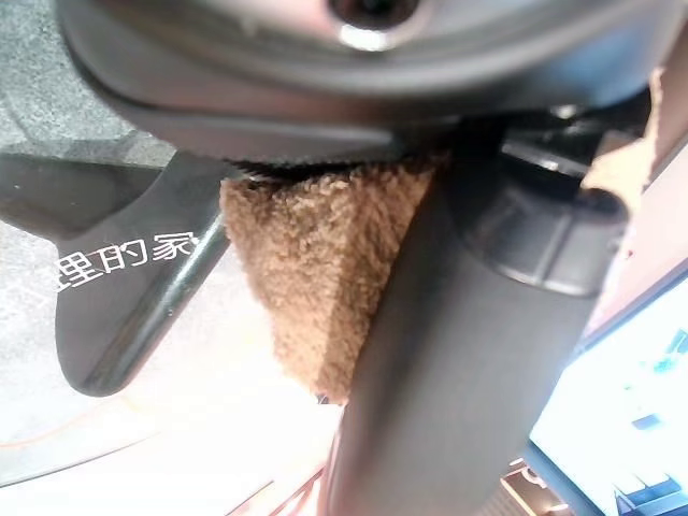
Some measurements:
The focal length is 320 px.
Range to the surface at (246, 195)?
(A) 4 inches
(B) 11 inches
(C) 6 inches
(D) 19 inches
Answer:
(A)
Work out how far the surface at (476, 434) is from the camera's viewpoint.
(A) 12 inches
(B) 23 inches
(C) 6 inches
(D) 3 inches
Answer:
(D)
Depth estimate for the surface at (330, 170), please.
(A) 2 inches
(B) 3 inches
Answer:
(B)
